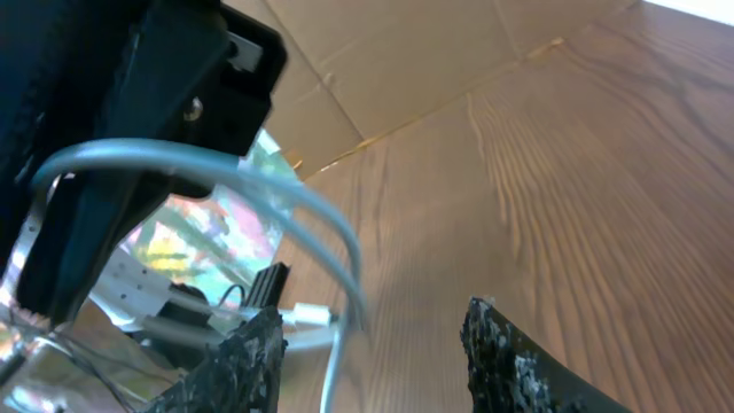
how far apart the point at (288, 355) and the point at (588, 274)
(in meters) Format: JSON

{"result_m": 0.380}

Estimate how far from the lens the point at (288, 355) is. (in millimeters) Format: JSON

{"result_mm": 508}

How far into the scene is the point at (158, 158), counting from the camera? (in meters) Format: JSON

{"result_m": 0.080}

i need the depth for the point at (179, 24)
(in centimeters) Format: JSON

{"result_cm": 9.6}

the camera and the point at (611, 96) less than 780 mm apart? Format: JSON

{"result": true}

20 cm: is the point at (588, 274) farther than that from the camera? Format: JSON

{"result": true}

